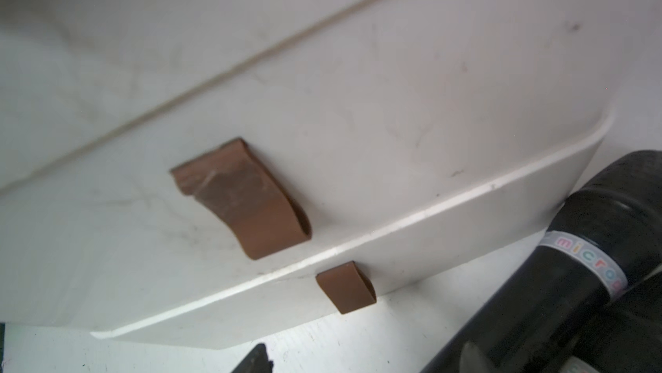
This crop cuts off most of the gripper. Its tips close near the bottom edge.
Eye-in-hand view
How far forward of the tool tip is the black microphone at 618,227, along the tool axis? -> approximately 3.1cm
In the image from the wrist camera, what shift lines the gripper up on the black microphone at 618,227? -> right 10.4cm / up 3.3cm
